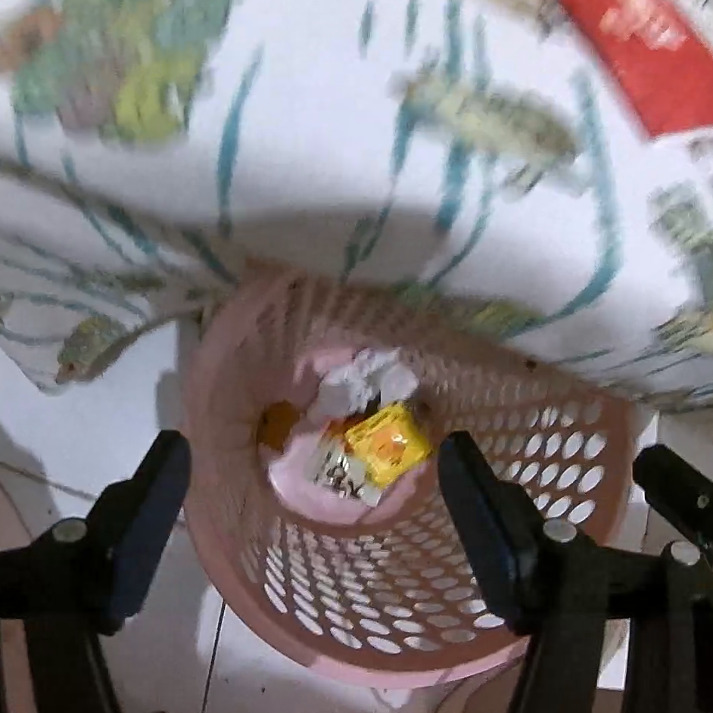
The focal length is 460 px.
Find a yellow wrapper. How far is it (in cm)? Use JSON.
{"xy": [387, 448], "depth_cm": 38.0}
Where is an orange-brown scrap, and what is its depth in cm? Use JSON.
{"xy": [278, 418], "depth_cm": 38.8}
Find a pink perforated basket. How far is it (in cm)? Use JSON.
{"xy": [583, 445], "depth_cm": 24.7}
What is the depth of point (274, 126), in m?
0.085
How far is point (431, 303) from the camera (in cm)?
12.4
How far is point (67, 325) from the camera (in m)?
0.235
